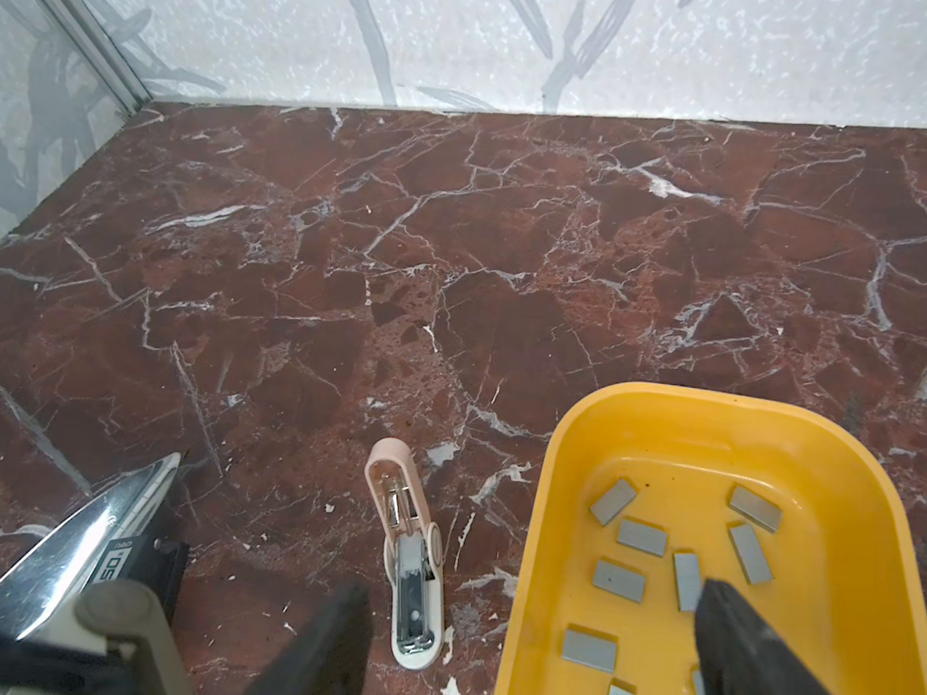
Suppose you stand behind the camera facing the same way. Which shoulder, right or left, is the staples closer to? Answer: right
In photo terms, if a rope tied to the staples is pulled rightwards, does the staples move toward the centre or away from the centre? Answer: away from the centre
